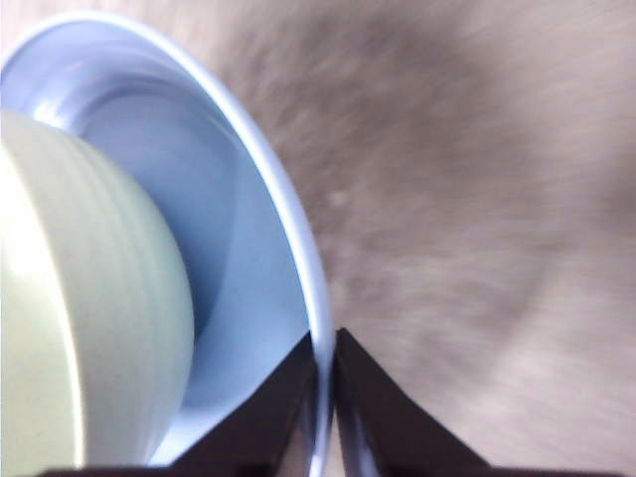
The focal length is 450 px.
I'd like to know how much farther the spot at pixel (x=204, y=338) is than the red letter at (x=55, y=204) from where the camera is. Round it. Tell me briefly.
This image doesn't seem to have a red letter in it.
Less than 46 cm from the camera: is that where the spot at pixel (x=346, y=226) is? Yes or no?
yes
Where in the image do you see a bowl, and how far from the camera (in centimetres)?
(x=79, y=298), 11 cm
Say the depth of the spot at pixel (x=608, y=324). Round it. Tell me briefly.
Close to 15 cm.
